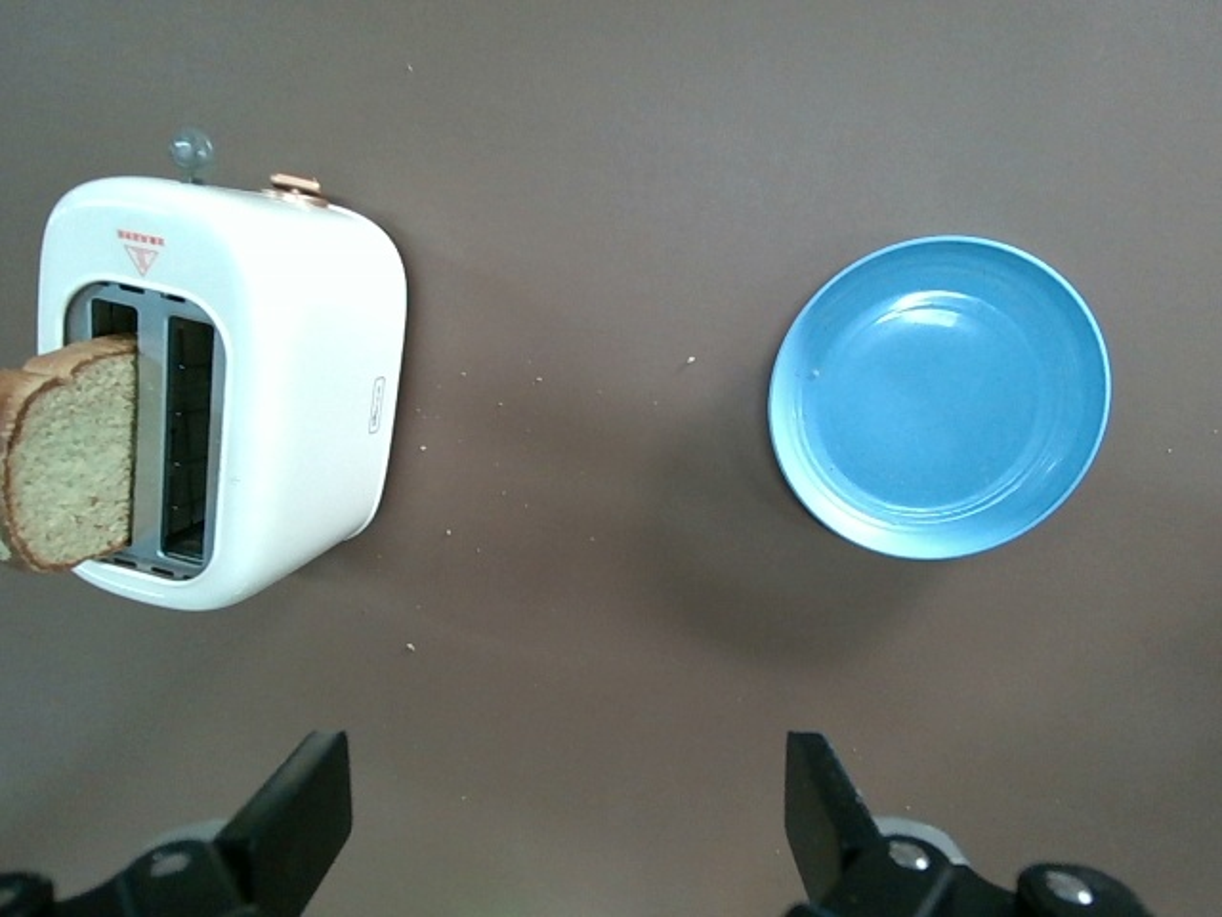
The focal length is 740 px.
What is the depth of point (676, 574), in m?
0.524
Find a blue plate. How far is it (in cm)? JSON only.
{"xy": [940, 400], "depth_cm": 46.5}
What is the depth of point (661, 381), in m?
0.493
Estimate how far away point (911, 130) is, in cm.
43.7
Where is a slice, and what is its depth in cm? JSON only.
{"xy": [69, 402], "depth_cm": 33.4}
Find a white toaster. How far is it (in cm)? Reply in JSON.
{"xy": [260, 300], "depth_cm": 35.2}
